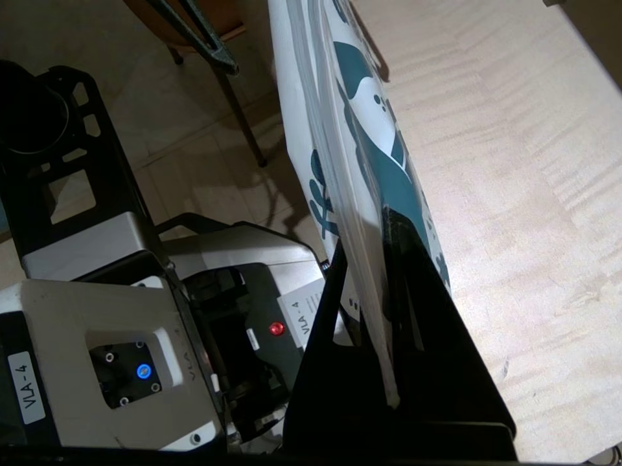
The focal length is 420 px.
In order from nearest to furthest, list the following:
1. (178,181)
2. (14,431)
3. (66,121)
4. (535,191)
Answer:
(14,431) → (535,191) → (66,121) → (178,181)

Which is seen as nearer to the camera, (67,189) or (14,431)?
(14,431)

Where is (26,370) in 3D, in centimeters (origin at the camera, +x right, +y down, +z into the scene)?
(-16.4, 8.0, 25.4)

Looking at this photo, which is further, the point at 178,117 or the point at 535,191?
the point at 178,117

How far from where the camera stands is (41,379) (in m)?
0.258

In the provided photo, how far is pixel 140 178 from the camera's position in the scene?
1204 millimetres

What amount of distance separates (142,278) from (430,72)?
40.7 cm

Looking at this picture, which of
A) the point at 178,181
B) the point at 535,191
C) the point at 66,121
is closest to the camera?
the point at 535,191

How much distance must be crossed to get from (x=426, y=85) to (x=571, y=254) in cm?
15.7

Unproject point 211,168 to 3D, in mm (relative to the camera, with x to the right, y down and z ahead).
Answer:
(-268, -178, 1164)

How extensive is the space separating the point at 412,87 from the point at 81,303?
29.9 cm

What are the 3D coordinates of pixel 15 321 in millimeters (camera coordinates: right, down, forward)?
(-177, 53, 263)

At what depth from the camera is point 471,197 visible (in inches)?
11.23

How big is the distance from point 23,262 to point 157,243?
5.96 inches

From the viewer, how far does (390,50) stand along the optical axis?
0.314 meters

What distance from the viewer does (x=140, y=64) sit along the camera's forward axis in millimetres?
1268

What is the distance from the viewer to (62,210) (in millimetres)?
552

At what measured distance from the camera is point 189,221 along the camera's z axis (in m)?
0.903

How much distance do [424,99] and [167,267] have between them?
37.8 centimetres

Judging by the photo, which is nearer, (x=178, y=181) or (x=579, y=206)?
(x=579, y=206)

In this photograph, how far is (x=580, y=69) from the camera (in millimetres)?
291

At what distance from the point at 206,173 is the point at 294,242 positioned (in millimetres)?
463

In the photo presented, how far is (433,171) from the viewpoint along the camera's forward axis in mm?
292
